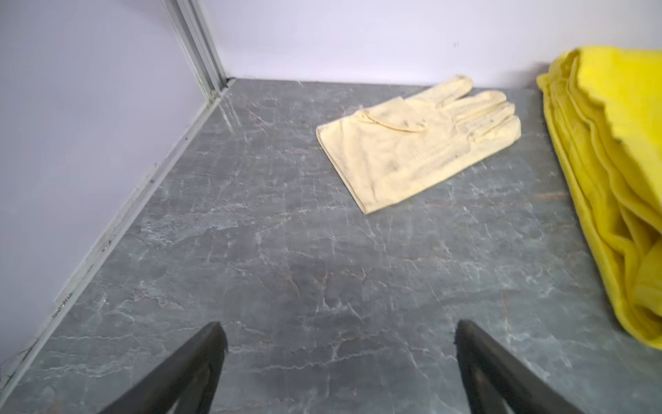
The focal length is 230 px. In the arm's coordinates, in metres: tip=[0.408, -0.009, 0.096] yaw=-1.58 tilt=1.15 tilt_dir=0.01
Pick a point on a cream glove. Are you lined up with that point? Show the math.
Cream glove: at (419, 143)
Where the gripper would land, going straight down: (337, 363)
Gap right in the image ≈ 0.099 m
Gap up in the image ≈ 0.203 m
Image right, in the arm's axes = (cos(yaw), sin(yaw)) = (cos(-1.58), sin(-1.58)) = (-0.009, -1.000)
Image up, in the arm's axes = (-sin(yaw), cos(yaw)) = (1.000, -0.009)
Move = gap right × image right + gap up × image up = 0.099 × (-0.009, -1.000) + 0.203 × (1.000, -0.009) = (0.202, -0.101) m
Target = tip + move = (0.408, -0.009) + (0.202, -0.101) = (0.610, -0.110) m
Distance to move = √(0.202² + (-0.101)²) = 0.226 m
Lined up (within 0.02 m)? 0.226 ≥ 0.02, so no
